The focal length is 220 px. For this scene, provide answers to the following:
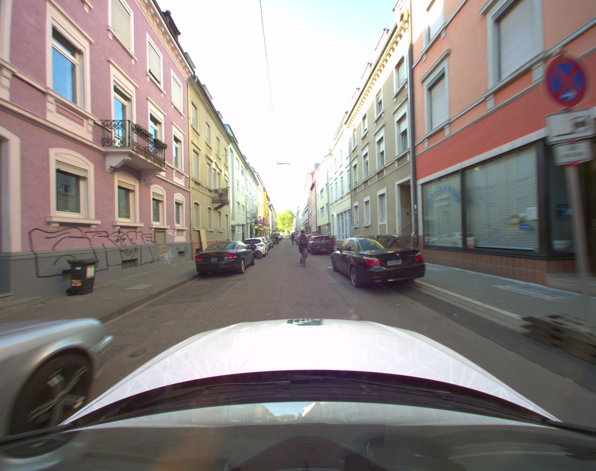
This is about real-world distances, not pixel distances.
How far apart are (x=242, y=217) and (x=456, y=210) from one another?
27.1 meters

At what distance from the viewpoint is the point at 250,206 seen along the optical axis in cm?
3823

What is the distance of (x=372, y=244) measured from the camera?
6165mm

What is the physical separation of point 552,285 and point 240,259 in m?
8.97

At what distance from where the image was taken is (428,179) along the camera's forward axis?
9.15 metres

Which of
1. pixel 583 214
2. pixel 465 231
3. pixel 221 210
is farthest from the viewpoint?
pixel 221 210

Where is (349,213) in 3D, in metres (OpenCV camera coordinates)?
(4.57, -2.03, 21.70)

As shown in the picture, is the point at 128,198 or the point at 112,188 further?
the point at 128,198

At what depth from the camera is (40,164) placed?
18.1 feet

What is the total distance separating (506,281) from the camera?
5692 mm

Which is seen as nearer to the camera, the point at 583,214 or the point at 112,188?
the point at 583,214

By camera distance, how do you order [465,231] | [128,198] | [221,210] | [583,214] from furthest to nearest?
[221,210] → [128,198] → [465,231] → [583,214]

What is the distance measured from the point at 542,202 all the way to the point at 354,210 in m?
14.1

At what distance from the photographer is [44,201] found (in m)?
5.52

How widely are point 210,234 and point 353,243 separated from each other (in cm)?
1389

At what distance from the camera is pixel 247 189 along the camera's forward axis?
3531 cm

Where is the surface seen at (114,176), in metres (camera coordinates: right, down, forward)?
(-6.60, -2.02, 7.86)

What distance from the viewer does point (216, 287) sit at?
22.6 ft

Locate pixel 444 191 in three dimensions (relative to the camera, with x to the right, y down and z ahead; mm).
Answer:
(5358, -1586, 8396)

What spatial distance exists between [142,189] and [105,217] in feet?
7.83

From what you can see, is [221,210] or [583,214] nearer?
[583,214]

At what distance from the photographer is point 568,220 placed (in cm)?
527

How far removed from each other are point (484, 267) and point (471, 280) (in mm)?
1193
